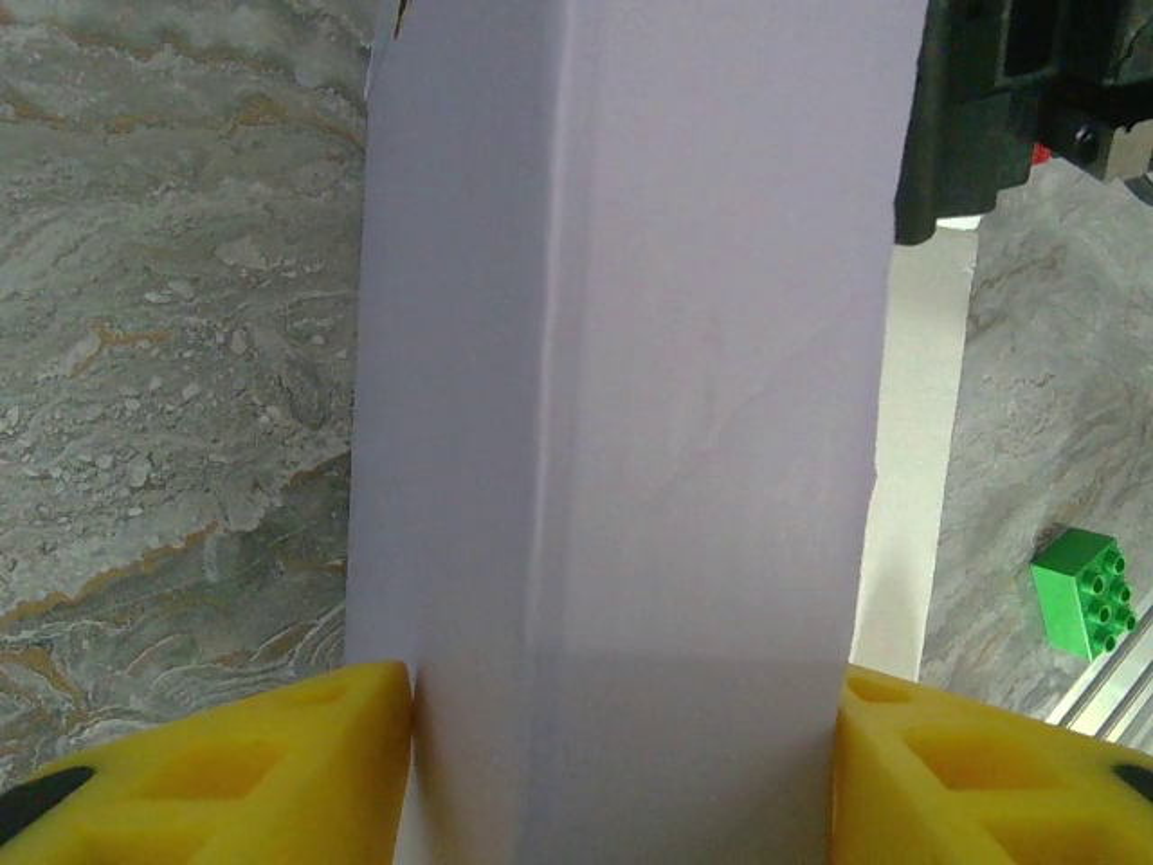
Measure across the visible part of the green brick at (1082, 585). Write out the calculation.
Physical size ≈ 5.4 cm
Edge pixels: (1069, 531), (1100, 653)
Apparent size = √((1100 - 1069)² + (653 - 531)²) = 126 px
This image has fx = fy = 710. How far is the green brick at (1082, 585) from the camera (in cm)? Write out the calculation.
Distance = focal length · physical size / apparent size = 710 · 5.4 / 126 = 30.4 cm
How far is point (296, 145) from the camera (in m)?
0.17
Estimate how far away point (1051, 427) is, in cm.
30.8
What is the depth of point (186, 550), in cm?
17.3
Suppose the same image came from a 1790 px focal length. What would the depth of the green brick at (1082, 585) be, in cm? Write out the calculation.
Distance = focal length · physical size / apparent size = 1790 · 5.4 / 126 = 76.7 cm
